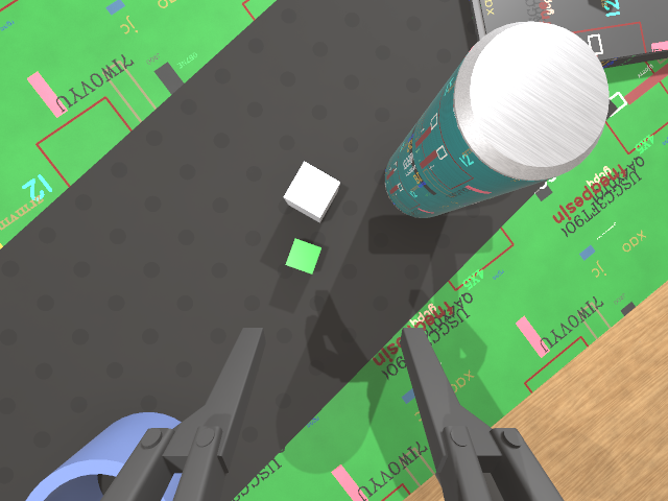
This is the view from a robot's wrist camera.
1. Which is the more faraway one, the can near 502,121 or the block near 312,192? Reply in plain English.
The more distant is the block.
2. What's the distance from my viewpoint to the spot at 92,367? No need to be exact. Reply in plain English.
Somewhere near 0.21 m.
3. I'd like to know the distance between the spot at 455,166 and the block near 312,192. No need to be exact. Reply in plain English.
Straight line: 0.10 m.
4. Can you tell how far the spot at 455,166 is from the camera? No need to be exact. Reply in plain English.
The spot at 455,166 sits about 0.12 m away.
5. Now find how far the can near 502,121 is from the spot at 92,367. No need to be exact. Reply in plain English.
Straight line: 0.32 m.
